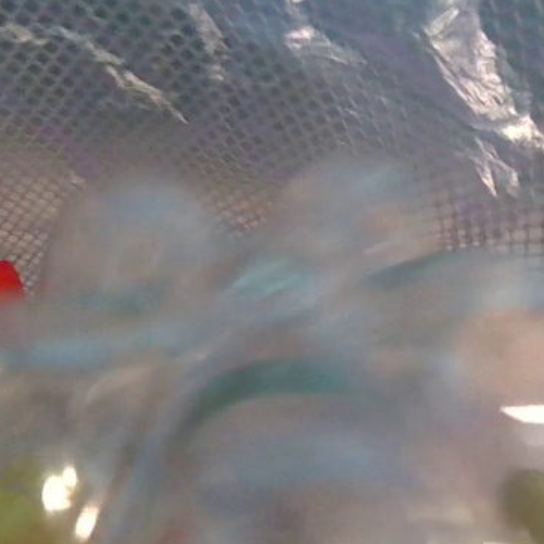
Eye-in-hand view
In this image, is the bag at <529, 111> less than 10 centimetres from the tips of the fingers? yes
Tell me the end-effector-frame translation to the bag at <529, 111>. right: 3.8 centimetres / up: 5.5 centimetres / forward: 3.2 centimetres
